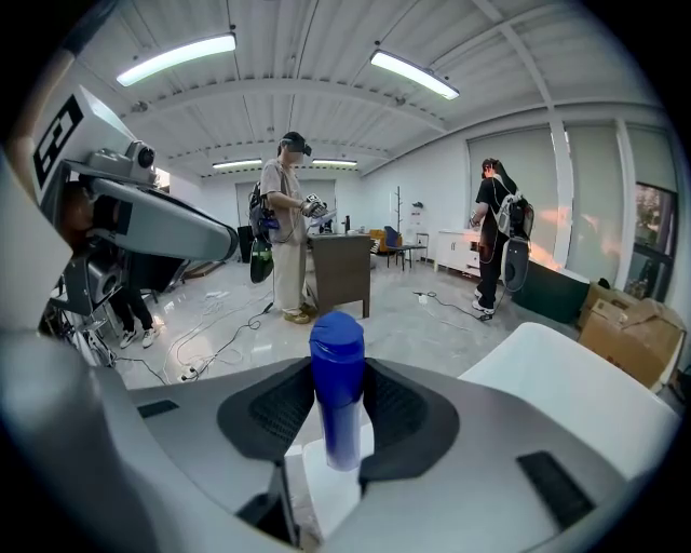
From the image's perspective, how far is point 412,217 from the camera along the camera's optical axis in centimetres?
367.2

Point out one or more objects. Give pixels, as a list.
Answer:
- blue cylindrical plastic bottle (336, 398)

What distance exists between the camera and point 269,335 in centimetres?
127.9

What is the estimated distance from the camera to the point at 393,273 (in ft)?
9.05

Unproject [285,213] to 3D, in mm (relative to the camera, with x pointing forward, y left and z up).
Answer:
(1160, 436, 507)

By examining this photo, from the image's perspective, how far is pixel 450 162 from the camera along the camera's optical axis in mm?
2465

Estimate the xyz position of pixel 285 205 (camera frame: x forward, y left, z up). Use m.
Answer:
(1.075, 0.408, 0.529)

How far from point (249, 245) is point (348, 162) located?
3489 mm

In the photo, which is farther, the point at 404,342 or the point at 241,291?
the point at 241,291

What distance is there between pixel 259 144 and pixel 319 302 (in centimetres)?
387.6

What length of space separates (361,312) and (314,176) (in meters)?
4.67

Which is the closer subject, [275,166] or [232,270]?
[275,166]

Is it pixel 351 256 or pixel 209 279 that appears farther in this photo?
pixel 209 279

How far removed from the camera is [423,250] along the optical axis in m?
3.53

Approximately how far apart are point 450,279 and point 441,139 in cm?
290.7

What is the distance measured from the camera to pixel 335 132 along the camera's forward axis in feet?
9.06

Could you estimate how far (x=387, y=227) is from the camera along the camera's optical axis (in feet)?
10.01

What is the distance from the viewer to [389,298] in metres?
1.87
